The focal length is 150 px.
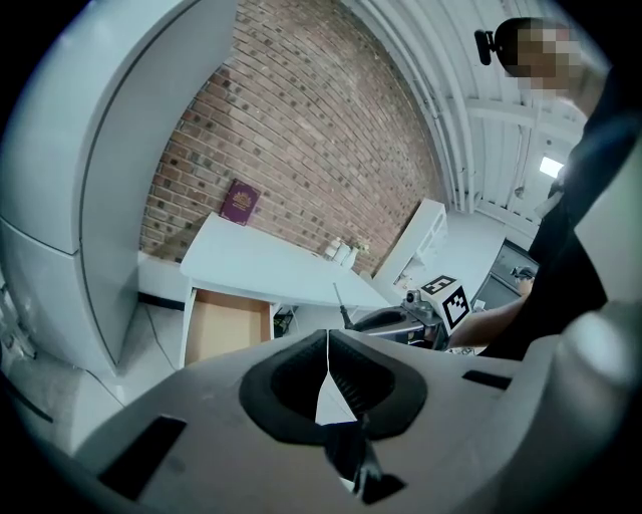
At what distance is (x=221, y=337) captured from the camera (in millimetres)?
441

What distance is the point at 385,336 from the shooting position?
0.670 ft

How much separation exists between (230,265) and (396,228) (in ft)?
5.68

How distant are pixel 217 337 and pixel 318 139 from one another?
3.730ft

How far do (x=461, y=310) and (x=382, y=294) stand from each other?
1585mm

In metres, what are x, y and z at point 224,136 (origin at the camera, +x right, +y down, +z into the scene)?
(-0.507, -0.609, 0.556)

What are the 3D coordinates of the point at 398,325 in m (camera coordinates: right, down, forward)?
(0.113, 0.106, 0.208)

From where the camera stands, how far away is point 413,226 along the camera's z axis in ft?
5.33

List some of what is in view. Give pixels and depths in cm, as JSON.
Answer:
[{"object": "drawer", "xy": [228, 326], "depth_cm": 48.3}]

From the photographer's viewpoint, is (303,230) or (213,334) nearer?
(213,334)

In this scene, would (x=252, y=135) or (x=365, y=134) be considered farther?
(x=365, y=134)

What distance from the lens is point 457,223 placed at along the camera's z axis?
221.4 cm

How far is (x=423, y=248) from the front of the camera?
5.427 ft

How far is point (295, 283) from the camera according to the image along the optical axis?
1.947ft

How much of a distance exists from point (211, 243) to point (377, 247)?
61.34 inches

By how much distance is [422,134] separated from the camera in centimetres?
119.2

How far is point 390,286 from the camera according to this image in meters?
1.62

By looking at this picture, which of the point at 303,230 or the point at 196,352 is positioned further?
the point at 303,230
